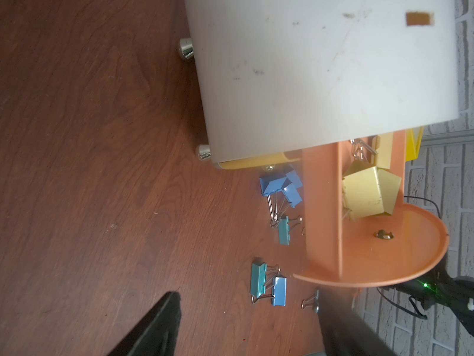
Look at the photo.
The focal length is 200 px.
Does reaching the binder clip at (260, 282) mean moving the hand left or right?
right

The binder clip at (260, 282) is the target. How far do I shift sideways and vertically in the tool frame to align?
right: 1.6 cm; down: 22.5 cm

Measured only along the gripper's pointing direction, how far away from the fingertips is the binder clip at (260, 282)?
about 18.1 cm

